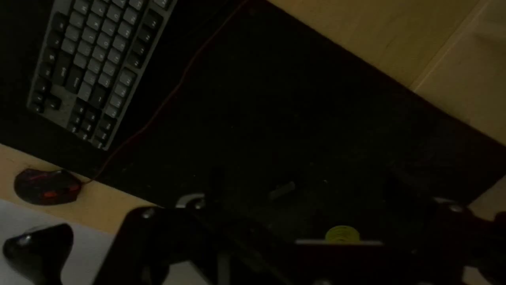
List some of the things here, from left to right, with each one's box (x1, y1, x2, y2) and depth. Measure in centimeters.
1. black desk mat: [0, 0, 506, 236]; 46.6 cm
2. black computer mouse: [14, 169, 82, 205]; 49.2 cm
3. mechanical keyboard: [27, 0, 176, 150]; 38.0 cm

